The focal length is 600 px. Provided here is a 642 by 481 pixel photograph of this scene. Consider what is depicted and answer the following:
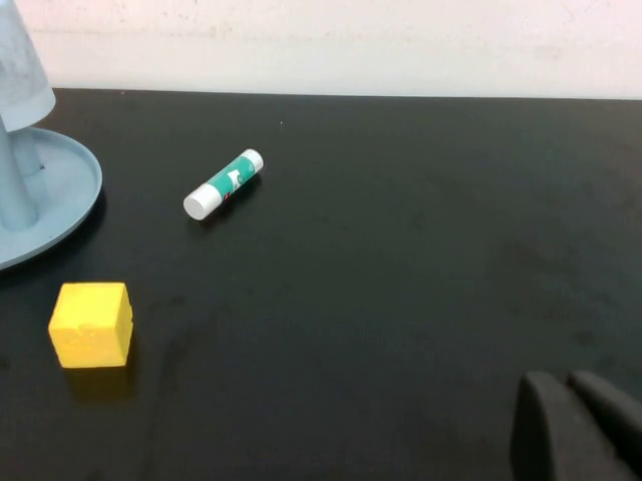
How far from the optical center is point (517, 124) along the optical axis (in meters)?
0.54

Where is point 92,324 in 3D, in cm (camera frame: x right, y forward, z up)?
(-10.8, 29.9, -3.8)

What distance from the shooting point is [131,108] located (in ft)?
1.68

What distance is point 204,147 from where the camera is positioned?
477mm

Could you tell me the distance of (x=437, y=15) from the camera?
0.53m

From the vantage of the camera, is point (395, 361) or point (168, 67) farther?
point (168, 67)

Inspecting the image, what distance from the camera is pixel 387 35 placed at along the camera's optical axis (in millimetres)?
535

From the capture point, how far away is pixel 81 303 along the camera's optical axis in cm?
30.9

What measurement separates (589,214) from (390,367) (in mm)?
214

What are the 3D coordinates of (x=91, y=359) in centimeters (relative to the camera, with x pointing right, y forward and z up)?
(-11.3, 31.2, -5.7)

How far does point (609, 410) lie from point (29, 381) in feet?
0.94

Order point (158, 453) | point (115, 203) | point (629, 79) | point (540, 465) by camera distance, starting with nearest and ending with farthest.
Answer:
point (540, 465) < point (158, 453) < point (115, 203) < point (629, 79)

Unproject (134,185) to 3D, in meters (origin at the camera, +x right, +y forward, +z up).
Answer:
(-0.127, 0.435, 0.044)

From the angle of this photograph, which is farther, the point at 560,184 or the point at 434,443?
the point at 560,184

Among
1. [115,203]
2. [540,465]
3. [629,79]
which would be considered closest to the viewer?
[540,465]

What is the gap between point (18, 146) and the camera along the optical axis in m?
0.41

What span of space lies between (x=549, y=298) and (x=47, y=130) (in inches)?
14.60

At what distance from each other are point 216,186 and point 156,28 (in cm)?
19.1

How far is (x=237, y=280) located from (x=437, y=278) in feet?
0.41

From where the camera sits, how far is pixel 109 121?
494mm

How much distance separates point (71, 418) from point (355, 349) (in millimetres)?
148

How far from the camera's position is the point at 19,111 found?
1.261 feet
